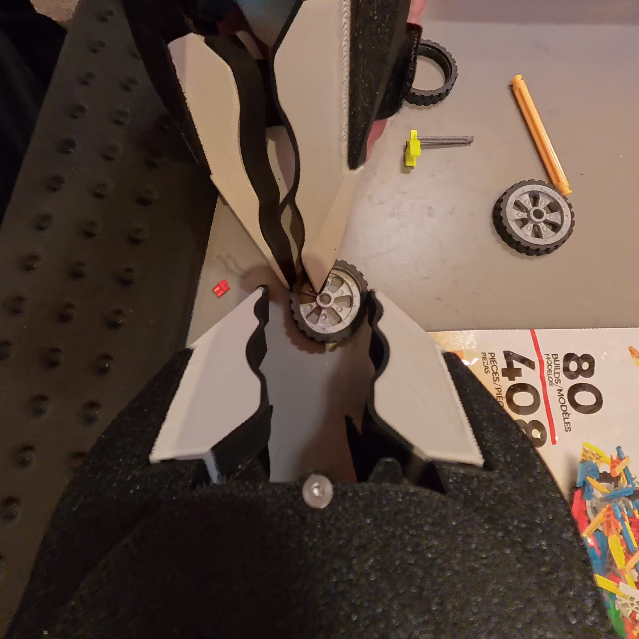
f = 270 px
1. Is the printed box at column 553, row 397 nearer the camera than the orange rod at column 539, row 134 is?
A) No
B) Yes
B)
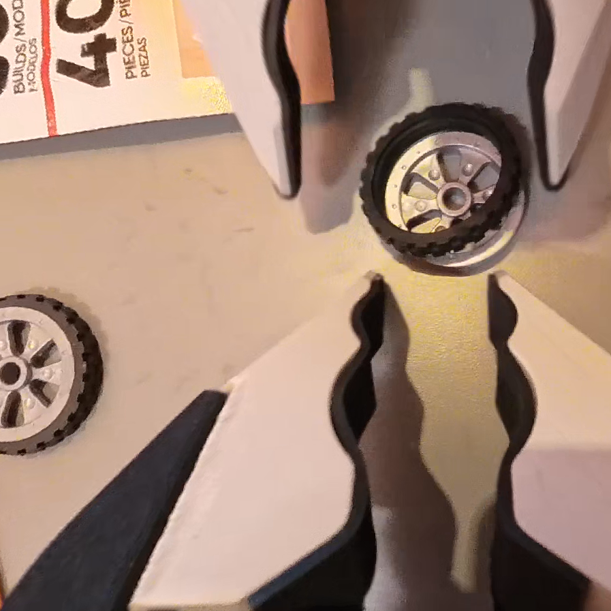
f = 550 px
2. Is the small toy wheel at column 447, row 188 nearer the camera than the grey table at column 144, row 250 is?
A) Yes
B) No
A)
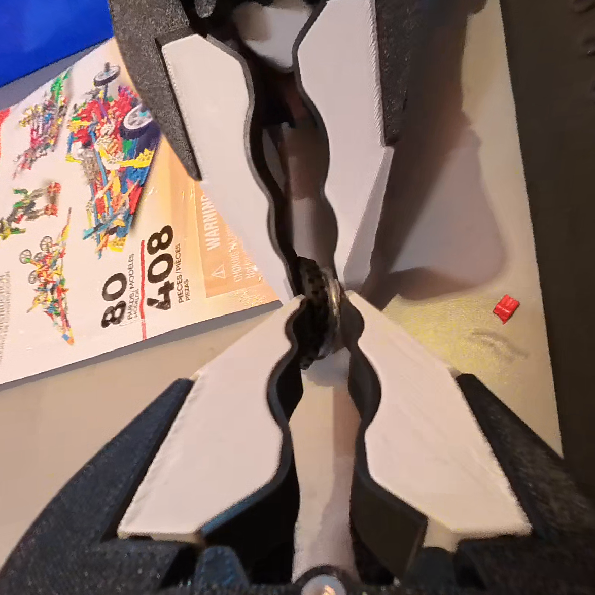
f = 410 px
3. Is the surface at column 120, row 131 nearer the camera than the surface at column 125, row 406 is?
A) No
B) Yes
A)
